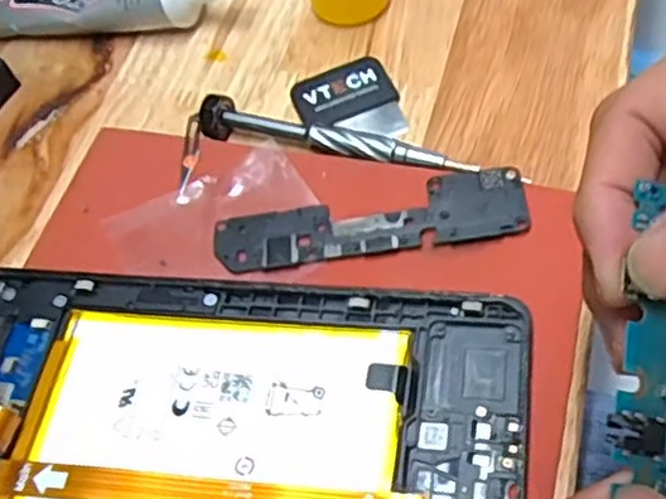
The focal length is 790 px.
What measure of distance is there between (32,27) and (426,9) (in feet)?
0.574

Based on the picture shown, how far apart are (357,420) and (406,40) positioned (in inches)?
6.91

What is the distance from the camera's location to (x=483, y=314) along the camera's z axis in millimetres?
245

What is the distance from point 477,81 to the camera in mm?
321

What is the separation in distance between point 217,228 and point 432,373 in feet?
0.319

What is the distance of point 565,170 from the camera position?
0.951ft

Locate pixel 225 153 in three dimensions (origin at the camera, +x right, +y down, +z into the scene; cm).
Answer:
(-4.1, -3.7, 30.7)

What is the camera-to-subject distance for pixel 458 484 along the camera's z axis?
220mm

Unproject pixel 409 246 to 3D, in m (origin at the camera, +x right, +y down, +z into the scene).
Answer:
(0.026, -0.001, 0.269)

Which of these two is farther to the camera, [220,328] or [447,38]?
[447,38]

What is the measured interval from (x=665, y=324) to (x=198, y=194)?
182 mm

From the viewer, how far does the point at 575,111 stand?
306 mm

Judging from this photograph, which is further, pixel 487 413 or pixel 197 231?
pixel 197 231

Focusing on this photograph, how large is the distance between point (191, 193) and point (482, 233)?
0.109m

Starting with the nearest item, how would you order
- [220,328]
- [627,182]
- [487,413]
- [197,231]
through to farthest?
[627,182] < [487,413] < [220,328] < [197,231]

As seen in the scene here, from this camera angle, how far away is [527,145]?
29.7 centimetres

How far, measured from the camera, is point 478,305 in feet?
0.807

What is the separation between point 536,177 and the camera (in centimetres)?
28.8

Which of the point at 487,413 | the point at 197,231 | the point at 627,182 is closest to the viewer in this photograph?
the point at 627,182

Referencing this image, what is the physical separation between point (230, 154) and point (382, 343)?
0.104 metres

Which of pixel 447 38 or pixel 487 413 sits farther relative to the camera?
pixel 447 38

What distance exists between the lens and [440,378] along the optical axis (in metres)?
0.239

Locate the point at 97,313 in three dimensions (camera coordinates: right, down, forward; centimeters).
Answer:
(-7.8, 2.2, 27.0)
